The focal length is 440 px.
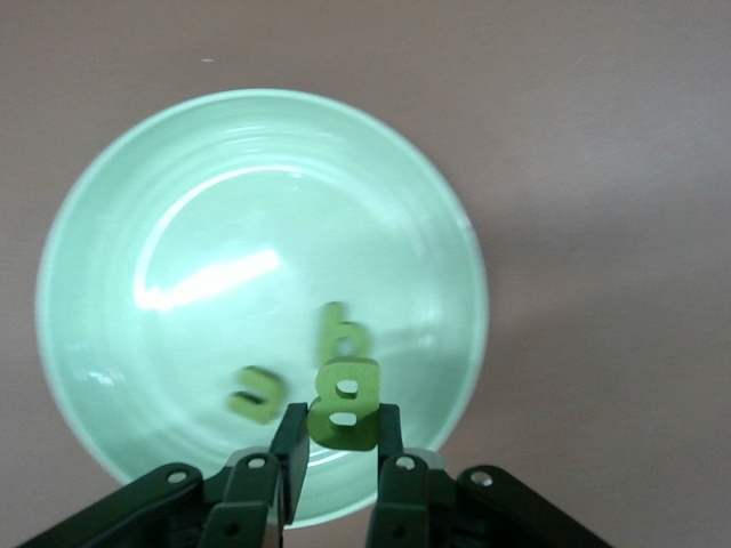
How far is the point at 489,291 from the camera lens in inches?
8.95

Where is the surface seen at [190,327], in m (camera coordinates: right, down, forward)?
(-0.089, 0.024, 0.219)

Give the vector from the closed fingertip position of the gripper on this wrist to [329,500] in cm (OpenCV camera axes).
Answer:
(-0.8, 4.2, 4.3)

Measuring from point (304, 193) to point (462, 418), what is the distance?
5.52 inches

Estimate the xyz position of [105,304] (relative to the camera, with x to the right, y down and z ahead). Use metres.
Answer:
(-0.127, 0.012, 0.211)

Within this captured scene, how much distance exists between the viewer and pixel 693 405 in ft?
0.764

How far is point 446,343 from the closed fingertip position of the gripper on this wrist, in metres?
0.074

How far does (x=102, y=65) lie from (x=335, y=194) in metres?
0.132

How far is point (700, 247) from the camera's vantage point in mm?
230

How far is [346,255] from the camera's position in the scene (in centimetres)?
22.0

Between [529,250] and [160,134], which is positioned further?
[529,250]

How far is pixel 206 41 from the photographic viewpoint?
21.9 centimetres

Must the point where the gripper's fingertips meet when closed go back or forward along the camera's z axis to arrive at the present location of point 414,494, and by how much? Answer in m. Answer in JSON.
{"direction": "back", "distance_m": 0.063}

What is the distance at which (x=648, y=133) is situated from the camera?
0.227 m

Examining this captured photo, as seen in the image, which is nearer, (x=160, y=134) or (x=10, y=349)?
(x=160, y=134)

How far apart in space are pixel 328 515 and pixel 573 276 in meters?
0.168

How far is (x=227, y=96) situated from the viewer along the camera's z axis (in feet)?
0.629

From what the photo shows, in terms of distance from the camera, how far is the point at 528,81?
0.224 meters

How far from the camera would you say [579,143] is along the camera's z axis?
0.226 metres

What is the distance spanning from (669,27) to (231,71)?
224 millimetres

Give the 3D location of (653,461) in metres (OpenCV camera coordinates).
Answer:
(0.151, 0.097, 0.233)

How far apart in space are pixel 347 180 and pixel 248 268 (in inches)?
2.57

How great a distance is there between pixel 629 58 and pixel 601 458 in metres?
0.208

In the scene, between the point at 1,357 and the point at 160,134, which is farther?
the point at 1,357

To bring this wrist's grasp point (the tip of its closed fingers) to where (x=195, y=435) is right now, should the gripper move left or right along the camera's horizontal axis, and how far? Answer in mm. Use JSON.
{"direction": "left", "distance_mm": 75}
